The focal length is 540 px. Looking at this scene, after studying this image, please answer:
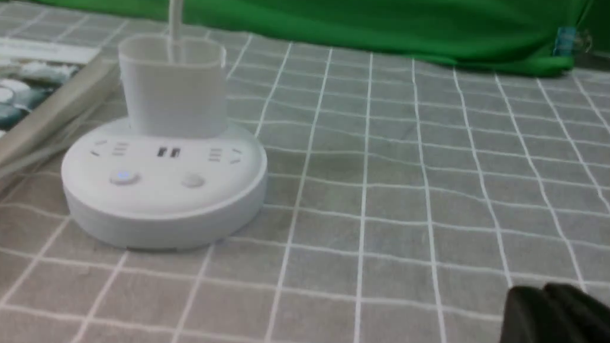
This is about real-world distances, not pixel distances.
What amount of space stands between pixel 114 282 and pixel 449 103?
15.17 inches

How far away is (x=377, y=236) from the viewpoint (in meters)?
0.381

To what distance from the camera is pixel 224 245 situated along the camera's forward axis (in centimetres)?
36.2

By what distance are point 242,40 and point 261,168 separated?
30.7 centimetres

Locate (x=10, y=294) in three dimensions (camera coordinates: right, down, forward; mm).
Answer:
(-165, 70, 315)

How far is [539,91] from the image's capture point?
612mm

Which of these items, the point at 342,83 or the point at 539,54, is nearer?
the point at 342,83

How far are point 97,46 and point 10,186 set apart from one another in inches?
9.96

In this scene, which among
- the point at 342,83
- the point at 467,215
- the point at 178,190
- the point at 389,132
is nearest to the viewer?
the point at 178,190

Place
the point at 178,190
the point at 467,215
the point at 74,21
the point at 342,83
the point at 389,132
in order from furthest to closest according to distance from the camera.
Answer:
the point at 74,21 > the point at 342,83 > the point at 389,132 > the point at 467,215 > the point at 178,190

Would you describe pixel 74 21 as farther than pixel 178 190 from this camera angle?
Yes

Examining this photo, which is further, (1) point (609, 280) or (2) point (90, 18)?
(2) point (90, 18)

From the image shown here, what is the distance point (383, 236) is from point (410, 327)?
0.081 m

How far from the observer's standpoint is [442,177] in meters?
0.451

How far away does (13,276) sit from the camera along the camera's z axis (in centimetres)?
32.7

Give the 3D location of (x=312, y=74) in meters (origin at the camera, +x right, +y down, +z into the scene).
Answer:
(0.008, -0.107, 0.594)

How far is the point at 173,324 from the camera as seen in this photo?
12.06 inches

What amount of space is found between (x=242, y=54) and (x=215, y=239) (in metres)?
0.313

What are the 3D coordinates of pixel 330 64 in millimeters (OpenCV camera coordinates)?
(29, -123, 620)

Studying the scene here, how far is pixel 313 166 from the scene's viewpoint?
44.8 cm

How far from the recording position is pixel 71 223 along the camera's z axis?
36.9 cm

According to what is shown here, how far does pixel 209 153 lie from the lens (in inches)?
15.49

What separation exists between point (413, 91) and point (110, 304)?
0.387m
